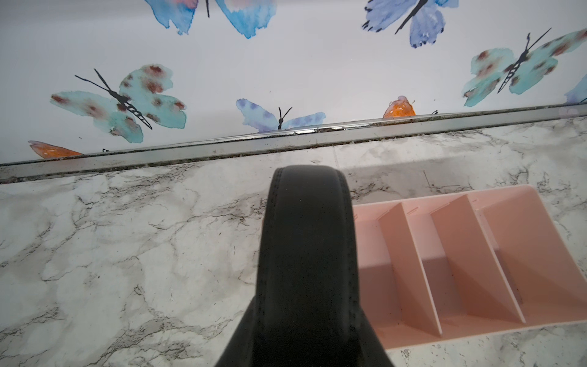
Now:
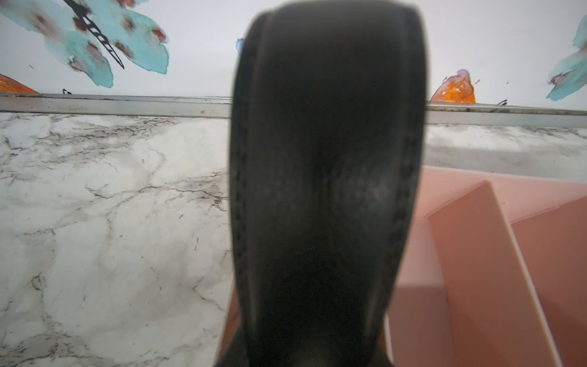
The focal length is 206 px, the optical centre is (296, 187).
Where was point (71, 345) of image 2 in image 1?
[172, 322]
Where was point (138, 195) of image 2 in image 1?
[187, 224]
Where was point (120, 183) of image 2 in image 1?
[172, 217]
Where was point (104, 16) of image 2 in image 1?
[139, 100]
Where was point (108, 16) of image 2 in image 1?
[142, 99]
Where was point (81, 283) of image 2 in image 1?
[166, 286]
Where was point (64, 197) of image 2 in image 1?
[137, 233]
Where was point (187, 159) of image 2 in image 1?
[214, 193]
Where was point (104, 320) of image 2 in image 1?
[187, 305]
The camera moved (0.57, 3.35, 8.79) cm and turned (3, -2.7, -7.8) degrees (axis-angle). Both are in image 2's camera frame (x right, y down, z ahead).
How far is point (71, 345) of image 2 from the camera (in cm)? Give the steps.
Same point in image 1: (172, 322)
Lens distortion: small, but non-square pixels can throw off triangulation
Depth: about 13.6 cm
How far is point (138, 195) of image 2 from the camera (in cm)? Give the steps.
Same point in image 1: (187, 224)
Lens distortion: small
Without the rotation = (187, 224) rotated by (-3, 2.7, 7.8) degrees = (194, 220)
Parallax in x = 194 - 138 = 56 px
Pixels from centre = 194 - 296 = -102 px
Depth = (focal length * move right - pixels from centre * move ahead) / parallax = (206 * 0.57 - (-102) * 8.79) / 56 = (117.42 - (-896.58)) / 56 = 1014 / 56 = 18.1 cm
